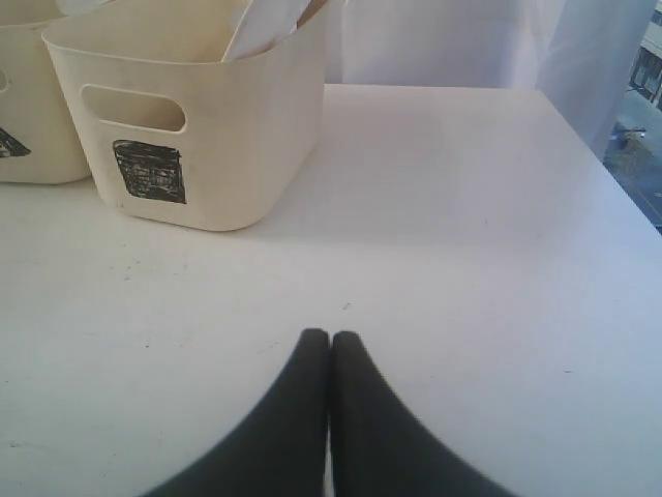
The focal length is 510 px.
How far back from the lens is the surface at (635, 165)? 84 inches.
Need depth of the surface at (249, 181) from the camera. 15 inches.
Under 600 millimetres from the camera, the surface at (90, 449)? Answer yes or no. Yes.
